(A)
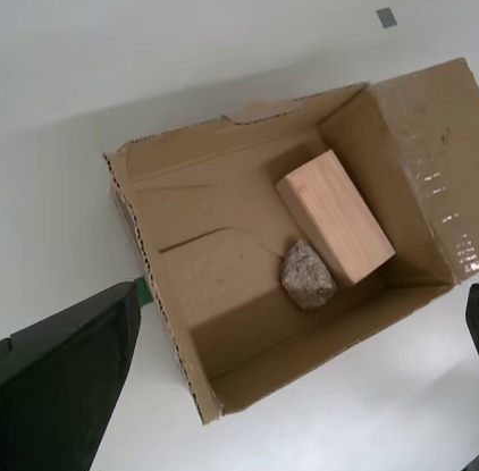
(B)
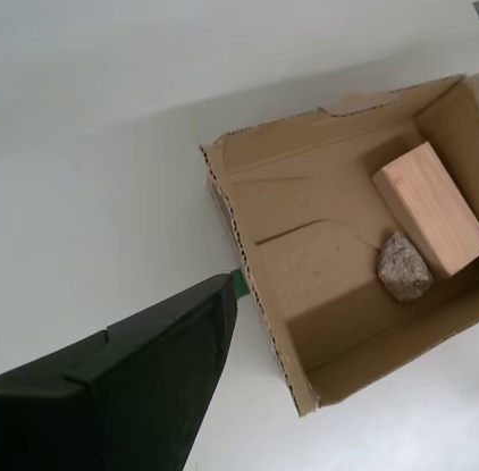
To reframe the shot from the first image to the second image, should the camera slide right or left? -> Left
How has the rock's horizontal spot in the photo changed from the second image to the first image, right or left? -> Left
